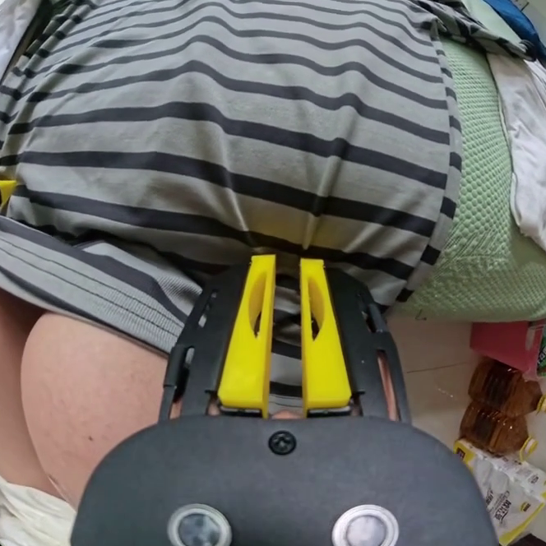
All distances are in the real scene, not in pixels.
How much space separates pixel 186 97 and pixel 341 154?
0.315ft

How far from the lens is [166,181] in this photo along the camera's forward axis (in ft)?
0.375

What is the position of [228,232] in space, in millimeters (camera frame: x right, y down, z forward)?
(-27, -24, 136)

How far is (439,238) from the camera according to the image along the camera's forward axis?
126 mm

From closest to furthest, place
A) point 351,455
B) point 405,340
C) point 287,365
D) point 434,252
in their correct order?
point 351,455 < point 434,252 < point 287,365 < point 405,340

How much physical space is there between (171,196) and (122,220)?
0.033m

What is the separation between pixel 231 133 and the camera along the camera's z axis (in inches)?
4.49

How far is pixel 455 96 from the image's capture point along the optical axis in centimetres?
11.1

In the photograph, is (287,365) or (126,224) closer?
(126,224)

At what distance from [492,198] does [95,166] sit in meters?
0.292

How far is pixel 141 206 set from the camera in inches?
4.57

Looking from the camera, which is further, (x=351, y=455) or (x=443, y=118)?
(x=443, y=118)

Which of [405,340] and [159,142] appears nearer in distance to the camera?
[159,142]

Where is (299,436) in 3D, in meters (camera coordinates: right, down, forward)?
(0.006, 0.038, 0.046)

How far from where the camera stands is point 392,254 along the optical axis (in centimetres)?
13.4

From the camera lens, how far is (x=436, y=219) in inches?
4.71

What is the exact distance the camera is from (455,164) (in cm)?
11.2

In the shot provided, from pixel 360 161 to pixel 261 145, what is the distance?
0.057 m

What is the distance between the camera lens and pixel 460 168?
115 millimetres

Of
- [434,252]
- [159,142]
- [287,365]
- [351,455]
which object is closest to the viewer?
[351,455]

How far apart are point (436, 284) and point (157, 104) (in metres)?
0.231

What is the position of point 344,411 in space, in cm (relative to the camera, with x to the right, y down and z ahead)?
(2.1, 4.2, 5.9)

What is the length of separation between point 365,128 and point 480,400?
1012mm
